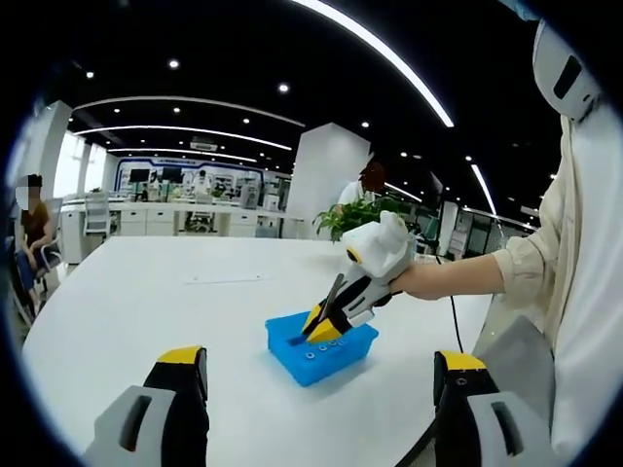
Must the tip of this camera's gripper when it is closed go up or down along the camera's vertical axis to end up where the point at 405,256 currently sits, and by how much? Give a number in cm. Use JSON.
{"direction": "up", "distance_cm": 5.3}

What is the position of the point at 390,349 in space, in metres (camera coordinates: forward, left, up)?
(0.369, -0.138, -0.199)

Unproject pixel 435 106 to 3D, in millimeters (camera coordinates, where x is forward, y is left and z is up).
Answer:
(1519, -1187, 1539)

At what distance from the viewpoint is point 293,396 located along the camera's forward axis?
229 mm

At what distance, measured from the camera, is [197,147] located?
4.250 meters

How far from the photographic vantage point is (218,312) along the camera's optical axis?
38.2 centimetres

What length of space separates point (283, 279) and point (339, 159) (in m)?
2.927

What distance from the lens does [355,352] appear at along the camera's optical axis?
308 millimetres

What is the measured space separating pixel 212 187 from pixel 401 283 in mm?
5783

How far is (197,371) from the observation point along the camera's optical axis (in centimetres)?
6.9

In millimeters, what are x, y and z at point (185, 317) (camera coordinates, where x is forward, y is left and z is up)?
(328, 275, -131)

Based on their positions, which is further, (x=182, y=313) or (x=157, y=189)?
(x=157, y=189)

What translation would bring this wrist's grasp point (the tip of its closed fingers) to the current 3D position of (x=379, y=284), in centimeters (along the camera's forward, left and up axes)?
(13.8, -6.8, 1.7)

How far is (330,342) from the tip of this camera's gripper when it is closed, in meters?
0.270

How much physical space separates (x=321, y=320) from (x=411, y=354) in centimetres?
23.0

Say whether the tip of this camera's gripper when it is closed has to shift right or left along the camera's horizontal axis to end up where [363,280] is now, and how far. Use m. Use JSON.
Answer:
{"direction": "right", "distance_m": 0.054}

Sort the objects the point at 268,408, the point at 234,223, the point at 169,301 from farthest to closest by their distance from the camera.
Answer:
1. the point at 234,223
2. the point at 169,301
3. the point at 268,408

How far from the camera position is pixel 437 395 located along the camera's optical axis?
0.225ft

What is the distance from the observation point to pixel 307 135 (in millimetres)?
3359

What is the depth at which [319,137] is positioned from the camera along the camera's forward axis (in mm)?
3064

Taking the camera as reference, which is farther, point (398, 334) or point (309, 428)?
point (398, 334)

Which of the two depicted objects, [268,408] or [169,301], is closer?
[268,408]

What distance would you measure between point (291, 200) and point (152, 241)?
304.2 centimetres

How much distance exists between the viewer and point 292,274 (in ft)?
2.283

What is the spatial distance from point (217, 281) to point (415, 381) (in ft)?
1.760

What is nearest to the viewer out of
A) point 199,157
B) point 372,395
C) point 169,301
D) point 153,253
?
point 372,395

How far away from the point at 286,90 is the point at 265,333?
10.183 ft
